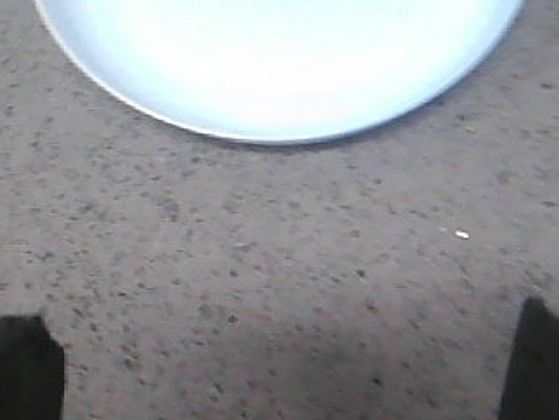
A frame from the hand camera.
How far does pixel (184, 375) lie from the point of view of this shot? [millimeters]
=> roughly 266mm
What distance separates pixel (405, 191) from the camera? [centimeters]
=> roughly 28.5cm
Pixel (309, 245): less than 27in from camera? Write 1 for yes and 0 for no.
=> 1
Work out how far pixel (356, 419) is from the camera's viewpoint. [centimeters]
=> roughly 25.7cm
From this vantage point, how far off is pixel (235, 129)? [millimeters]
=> roughly 287mm
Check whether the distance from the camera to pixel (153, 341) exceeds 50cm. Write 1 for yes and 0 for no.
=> 0
